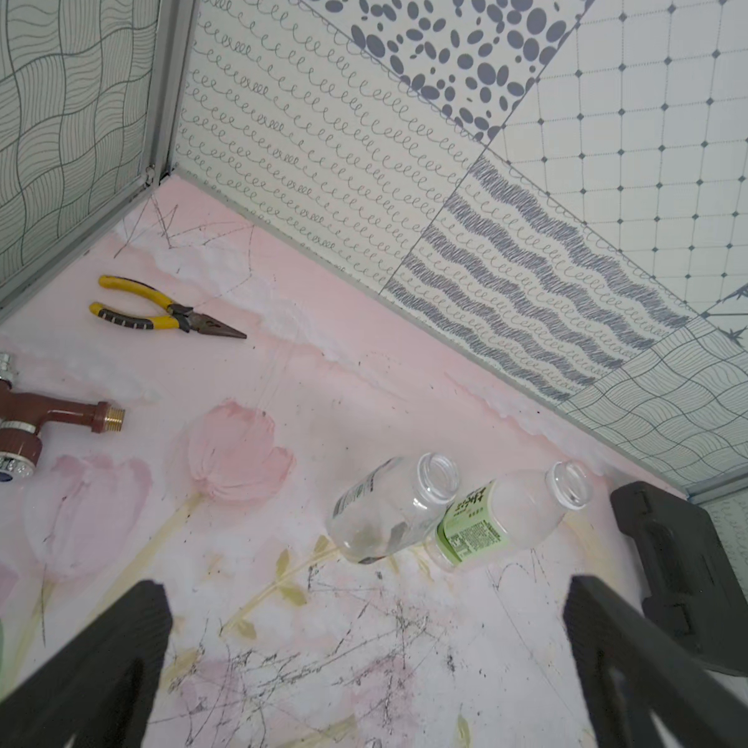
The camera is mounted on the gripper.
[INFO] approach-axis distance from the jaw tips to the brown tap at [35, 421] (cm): 23
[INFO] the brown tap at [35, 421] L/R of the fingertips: left
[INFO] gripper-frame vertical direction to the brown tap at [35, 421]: down
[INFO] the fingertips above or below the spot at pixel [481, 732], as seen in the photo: above
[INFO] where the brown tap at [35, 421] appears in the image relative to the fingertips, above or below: above
